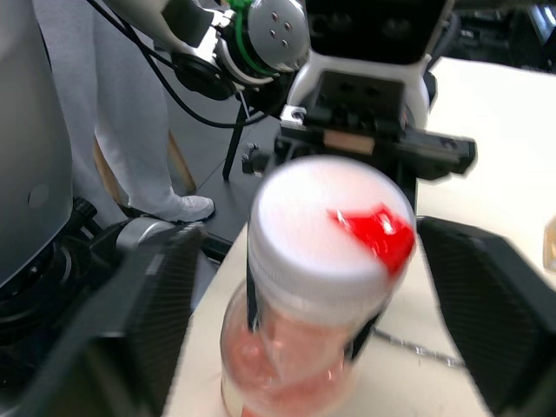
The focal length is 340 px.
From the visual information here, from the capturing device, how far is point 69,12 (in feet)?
2.000

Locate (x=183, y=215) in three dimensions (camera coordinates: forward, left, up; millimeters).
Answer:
(1152, 321, -28)

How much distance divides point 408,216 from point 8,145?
26.0cm

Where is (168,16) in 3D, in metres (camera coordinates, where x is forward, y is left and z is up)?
(0.288, 0.095, 0.163)

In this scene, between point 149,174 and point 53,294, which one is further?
point 149,174

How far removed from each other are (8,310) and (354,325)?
0.347 metres

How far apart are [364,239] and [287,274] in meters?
0.020

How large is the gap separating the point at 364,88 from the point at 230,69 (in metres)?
0.204

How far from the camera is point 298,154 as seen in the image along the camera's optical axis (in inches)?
5.23

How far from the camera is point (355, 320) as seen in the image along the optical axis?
0.275ft

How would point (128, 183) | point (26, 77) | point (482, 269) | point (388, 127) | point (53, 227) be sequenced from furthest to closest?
point (128, 183) > point (53, 227) > point (26, 77) > point (388, 127) > point (482, 269)

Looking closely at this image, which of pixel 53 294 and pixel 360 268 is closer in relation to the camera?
pixel 360 268

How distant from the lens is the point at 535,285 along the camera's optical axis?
0.064 m

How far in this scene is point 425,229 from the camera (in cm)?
9.3

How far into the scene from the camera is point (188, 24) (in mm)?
302

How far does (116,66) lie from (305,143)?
2.477 feet

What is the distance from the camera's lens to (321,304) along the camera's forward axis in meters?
0.078

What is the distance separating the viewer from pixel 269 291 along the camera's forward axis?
83 mm

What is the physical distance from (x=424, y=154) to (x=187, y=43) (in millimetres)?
261

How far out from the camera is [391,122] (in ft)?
0.413

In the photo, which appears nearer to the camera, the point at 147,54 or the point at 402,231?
the point at 402,231

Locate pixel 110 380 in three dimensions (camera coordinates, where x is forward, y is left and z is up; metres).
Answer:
(0.063, 0.031, -0.033)

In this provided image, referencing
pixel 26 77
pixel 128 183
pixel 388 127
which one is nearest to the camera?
pixel 388 127
